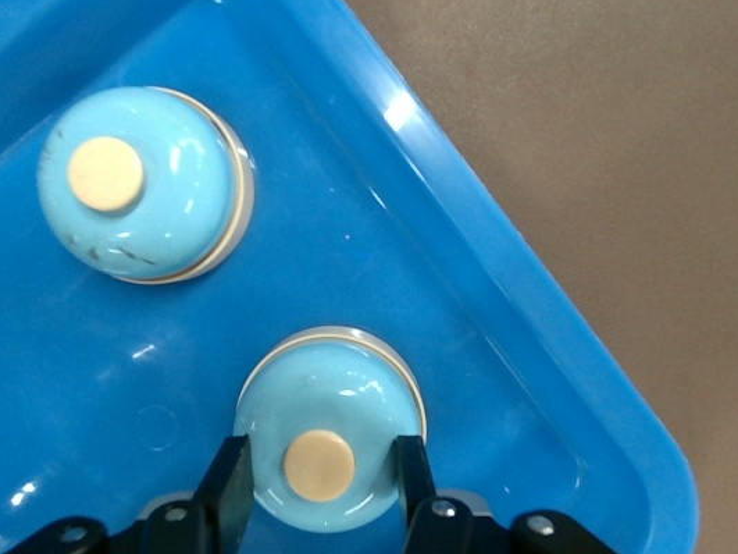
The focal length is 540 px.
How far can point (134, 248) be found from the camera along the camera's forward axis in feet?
0.498

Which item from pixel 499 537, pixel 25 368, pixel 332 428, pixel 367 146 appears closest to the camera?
pixel 499 537

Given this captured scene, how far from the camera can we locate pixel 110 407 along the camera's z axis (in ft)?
0.630

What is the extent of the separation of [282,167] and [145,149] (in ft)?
0.164

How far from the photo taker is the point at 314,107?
0.182 m

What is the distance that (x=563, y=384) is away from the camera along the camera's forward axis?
0.163 m

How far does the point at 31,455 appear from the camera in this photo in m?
0.193

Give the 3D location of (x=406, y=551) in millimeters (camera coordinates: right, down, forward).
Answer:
(7, 49, 97)

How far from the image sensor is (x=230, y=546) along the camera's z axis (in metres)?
0.131

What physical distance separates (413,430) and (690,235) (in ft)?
0.392

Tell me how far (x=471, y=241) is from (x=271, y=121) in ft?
0.268

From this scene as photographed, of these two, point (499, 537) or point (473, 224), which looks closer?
point (499, 537)

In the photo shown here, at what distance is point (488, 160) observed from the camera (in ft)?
0.613

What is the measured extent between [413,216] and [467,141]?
0.035 m

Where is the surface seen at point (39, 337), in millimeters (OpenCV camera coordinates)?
(-118, 22, 190)

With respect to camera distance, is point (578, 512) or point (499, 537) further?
point (578, 512)

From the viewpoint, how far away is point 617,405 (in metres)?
0.158

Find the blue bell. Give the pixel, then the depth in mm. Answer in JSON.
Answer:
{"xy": [328, 411], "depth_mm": 148}
